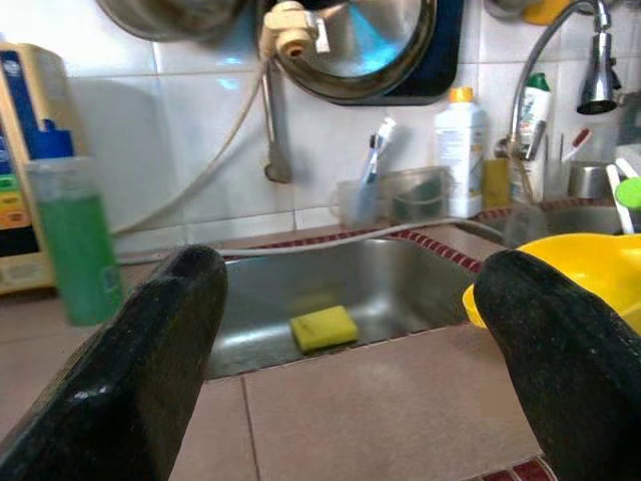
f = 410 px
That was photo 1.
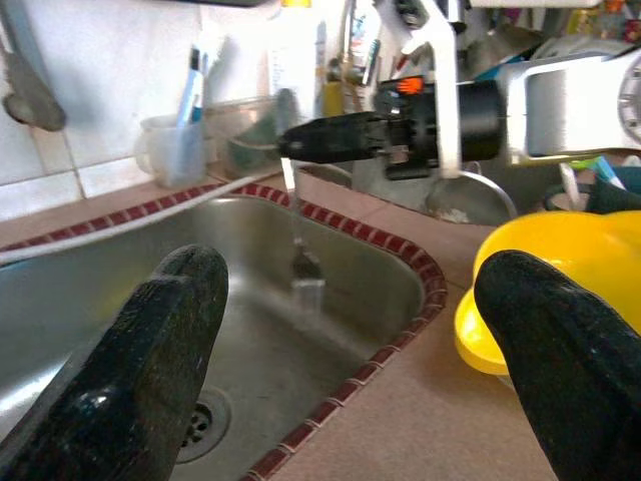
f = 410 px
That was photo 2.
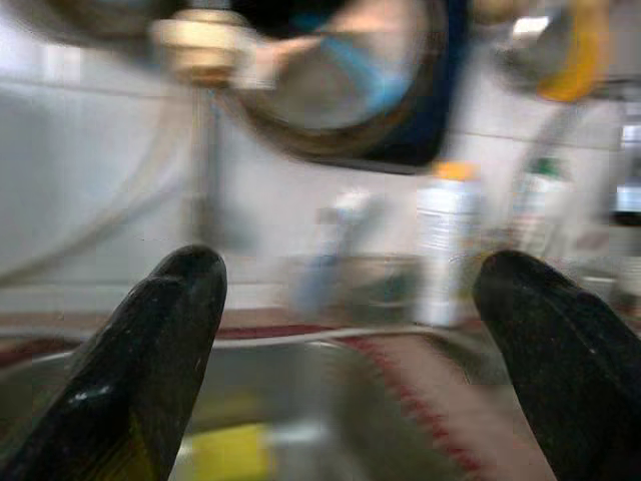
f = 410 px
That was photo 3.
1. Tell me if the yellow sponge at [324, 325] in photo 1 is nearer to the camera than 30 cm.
No
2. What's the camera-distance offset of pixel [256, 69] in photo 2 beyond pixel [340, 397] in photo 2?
35.7 cm
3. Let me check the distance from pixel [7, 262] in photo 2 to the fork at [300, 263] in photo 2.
29.1 cm
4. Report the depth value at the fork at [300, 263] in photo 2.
49.5 cm
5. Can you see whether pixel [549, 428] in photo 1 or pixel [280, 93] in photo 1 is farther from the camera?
Pixel [280, 93] in photo 1
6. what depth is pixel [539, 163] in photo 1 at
77.6 cm
